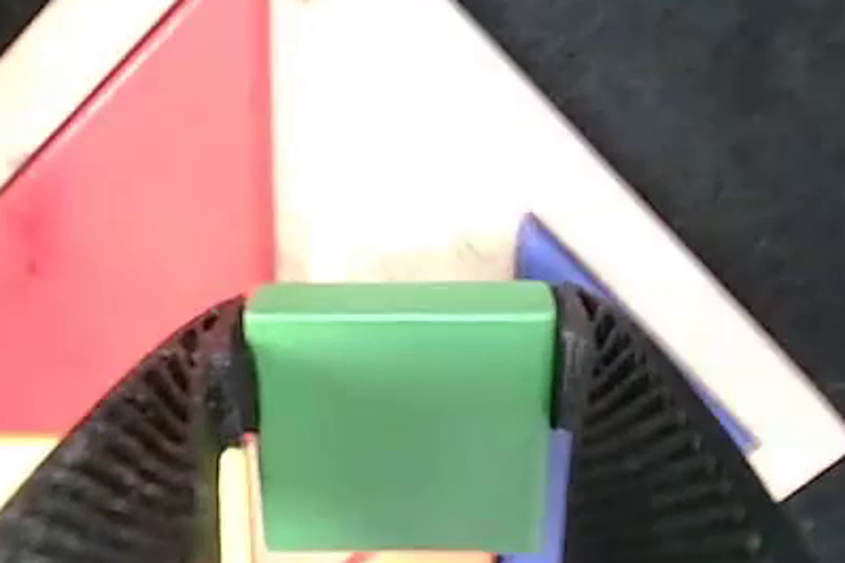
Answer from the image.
[request] What gripper opening do I need for the green square block at pixel (402, 391)?
[reply] Maybe 3.7 cm.
[request] the depth at the green square block at pixel (402, 391)?
[reply] The depth is 12.2 cm.
